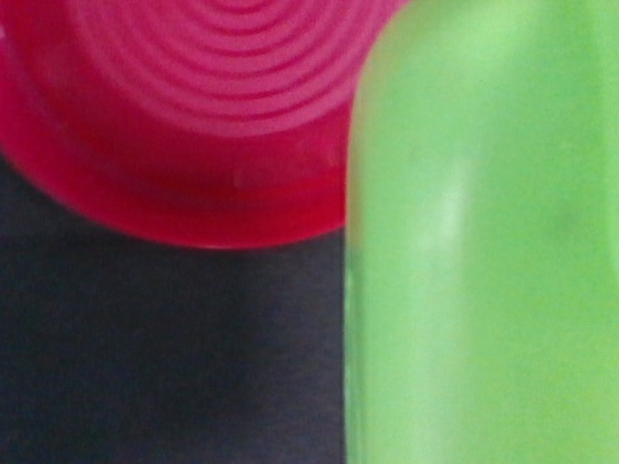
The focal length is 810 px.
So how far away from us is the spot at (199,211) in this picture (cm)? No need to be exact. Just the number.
26
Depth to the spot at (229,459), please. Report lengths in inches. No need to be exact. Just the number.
11
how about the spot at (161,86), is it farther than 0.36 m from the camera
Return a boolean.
false
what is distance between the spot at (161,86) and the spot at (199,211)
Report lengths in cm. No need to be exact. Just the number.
4
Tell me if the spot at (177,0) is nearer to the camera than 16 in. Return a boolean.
true
